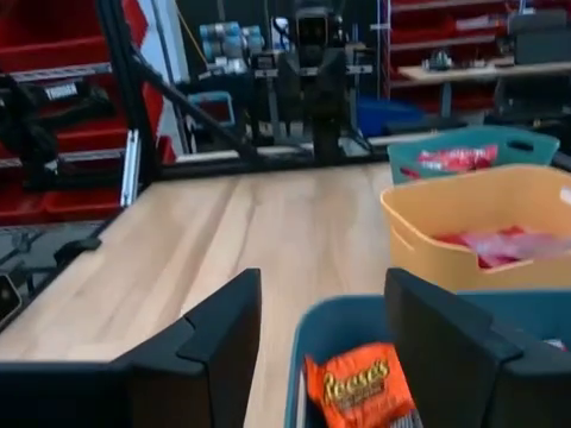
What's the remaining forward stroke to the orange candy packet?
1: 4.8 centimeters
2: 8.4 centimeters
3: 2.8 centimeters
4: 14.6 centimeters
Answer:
2
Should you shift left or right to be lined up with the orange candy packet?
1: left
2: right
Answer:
2
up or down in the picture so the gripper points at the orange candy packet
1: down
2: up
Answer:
1
